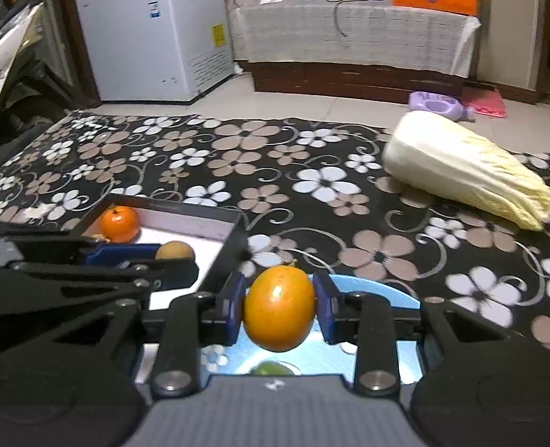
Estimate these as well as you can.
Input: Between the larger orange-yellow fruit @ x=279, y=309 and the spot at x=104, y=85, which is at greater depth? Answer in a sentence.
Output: Between the spot at x=104, y=85 and the larger orange-yellow fruit @ x=279, y=309, the one that lies farther from the camera is the spot at x=104, y=85.
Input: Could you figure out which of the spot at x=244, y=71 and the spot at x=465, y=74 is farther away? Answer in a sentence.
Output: From the camera's viewpoint, the farther of the spot at x=244, y=71 and the spot at x=465, y=74 is the spot at x=244, y=71.
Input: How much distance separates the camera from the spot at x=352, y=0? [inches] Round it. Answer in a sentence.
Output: The scene depth at the spot at x=352, y=0 is 60 inches.
